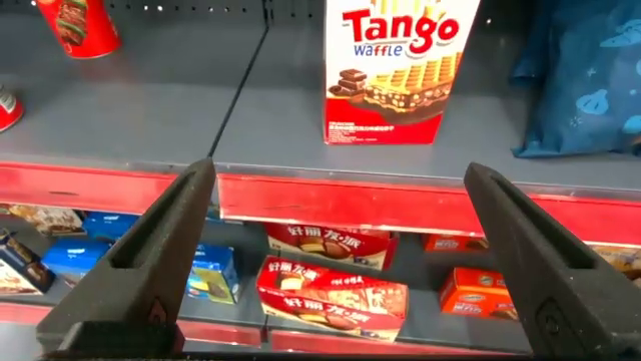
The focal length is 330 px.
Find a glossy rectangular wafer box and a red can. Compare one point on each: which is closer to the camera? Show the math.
Glossy rectangular wafer box: pixel (351, 304), depth: about 50.8 cm
Red can: pixel (78, 19), depth: about 39.5 cm
Comparison: 39.5 < 50.8
Answer: red can
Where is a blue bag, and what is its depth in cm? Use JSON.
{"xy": [586, 120], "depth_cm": 25.5}
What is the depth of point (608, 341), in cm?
6.2
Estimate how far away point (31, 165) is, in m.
0.30
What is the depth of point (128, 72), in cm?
39.6
